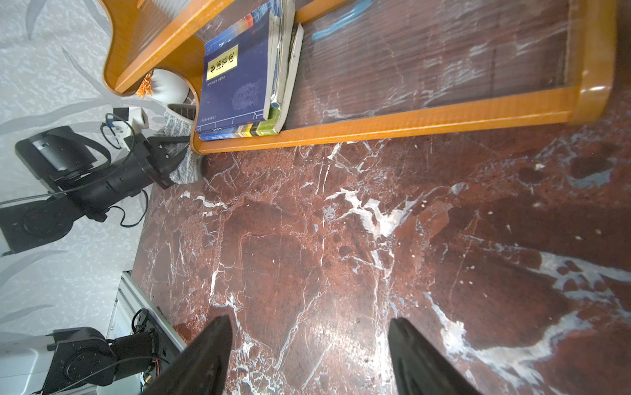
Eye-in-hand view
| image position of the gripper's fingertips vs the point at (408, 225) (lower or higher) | lower |
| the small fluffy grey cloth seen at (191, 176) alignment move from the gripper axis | left by 24.2 centimeters, down by 7.5 centimeters |
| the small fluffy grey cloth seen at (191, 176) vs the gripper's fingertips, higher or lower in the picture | higher |
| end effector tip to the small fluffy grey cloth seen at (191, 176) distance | 43.8 centimeters |
